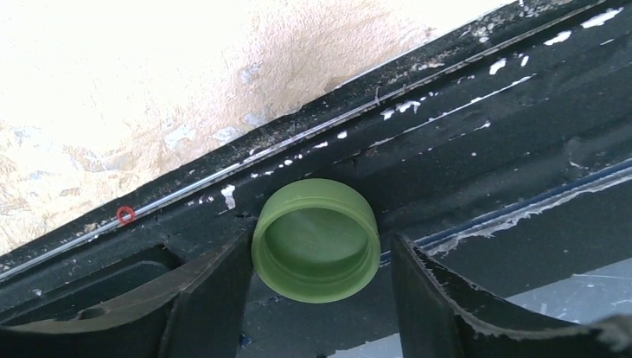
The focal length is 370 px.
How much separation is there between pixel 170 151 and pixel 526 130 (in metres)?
0.135

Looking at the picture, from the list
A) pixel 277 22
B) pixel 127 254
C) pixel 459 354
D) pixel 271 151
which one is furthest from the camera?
pixel 127 254

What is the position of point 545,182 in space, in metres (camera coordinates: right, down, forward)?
(0.091, 0.002, 0.142)

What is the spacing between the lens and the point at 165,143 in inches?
5.72

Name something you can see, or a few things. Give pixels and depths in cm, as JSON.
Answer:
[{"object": "green cap", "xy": [316, 226], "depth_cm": 15.3}]

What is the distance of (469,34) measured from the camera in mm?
121

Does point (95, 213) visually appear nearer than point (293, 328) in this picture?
Yes

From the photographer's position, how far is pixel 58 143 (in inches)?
5.78

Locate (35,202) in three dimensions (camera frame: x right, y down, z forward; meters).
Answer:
(-0.116, 0.010, 0.161)

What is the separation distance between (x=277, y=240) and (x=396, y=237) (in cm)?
4.9

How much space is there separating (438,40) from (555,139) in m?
0.059

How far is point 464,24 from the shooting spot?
11.9 centimetres

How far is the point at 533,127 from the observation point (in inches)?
5.18

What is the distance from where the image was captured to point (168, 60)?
0.424 feet

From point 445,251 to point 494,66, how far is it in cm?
7.8

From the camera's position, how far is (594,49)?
0.118 meters

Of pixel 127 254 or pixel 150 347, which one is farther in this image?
pixel 127 254

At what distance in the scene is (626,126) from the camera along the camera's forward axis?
13.0cm
